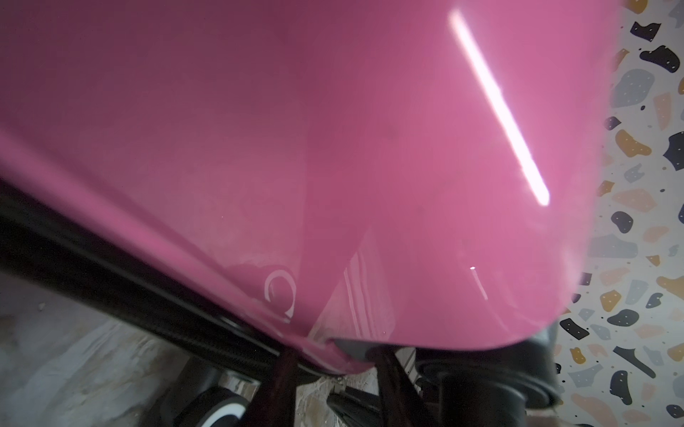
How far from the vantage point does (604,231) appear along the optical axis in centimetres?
47.4

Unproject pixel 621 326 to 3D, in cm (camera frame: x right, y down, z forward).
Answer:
(56.3, 19.1, 47.3)

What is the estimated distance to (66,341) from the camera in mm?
135

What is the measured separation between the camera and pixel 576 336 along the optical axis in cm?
51.0

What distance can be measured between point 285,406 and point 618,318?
28.09 inches

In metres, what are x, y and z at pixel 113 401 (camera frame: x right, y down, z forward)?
(-0.137, 0.103, 0.146)

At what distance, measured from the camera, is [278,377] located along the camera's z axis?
0.075m

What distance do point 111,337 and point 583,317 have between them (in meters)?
0.758

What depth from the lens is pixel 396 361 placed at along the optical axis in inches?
3.22

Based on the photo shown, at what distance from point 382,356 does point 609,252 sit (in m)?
0.650

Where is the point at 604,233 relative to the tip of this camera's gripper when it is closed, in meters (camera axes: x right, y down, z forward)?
(0.530, -0.031, 0.379)

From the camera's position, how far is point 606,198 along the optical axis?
0.468 metres

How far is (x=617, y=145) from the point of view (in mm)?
454

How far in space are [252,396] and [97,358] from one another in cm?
12.2

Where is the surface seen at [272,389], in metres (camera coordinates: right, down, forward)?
(-0.019, 0.046, 0.070)

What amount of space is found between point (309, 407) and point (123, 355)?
19.3 cm

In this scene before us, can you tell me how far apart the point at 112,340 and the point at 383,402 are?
0.173 m

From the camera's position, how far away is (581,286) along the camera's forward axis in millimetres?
501

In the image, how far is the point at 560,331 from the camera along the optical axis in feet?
1.719
